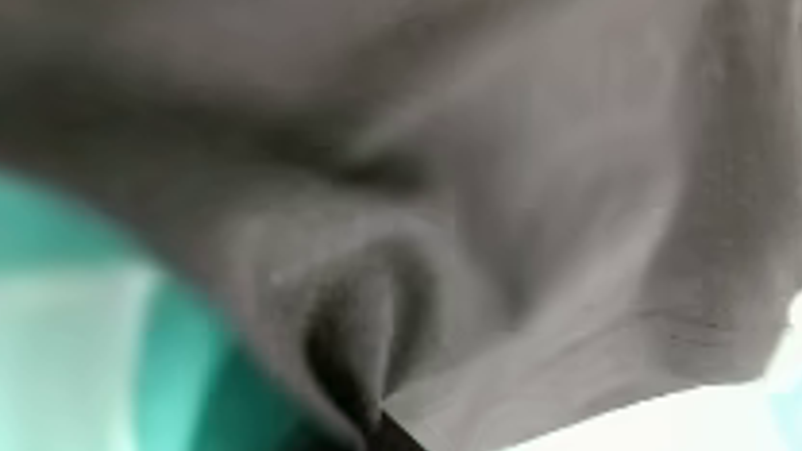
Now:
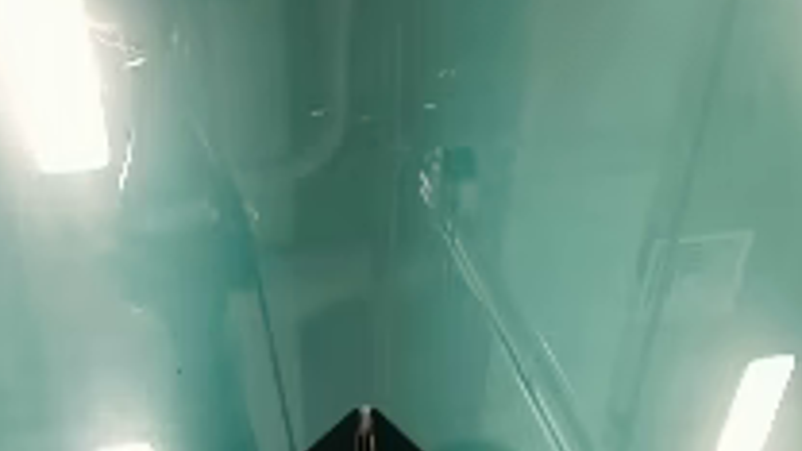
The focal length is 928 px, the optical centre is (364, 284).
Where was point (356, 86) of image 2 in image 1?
out of view
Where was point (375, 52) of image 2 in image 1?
out of view
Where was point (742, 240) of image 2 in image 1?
out of view
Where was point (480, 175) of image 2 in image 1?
out of view
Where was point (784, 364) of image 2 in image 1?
out of view
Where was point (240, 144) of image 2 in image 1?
out of view
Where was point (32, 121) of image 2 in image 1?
out of view
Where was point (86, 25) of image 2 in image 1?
out of view
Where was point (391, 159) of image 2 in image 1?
out of view
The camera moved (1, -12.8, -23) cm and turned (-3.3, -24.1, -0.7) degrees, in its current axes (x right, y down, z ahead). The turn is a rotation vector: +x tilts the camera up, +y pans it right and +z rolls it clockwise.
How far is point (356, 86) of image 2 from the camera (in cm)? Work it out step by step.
Same point in image 1: out of view, so can't triangulate
Estimated depth ~ 28.4 cm
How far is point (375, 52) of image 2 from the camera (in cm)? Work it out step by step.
Same point in image 1: out of view, so can't triangulate
Estimated depth ~ 27.8 cm
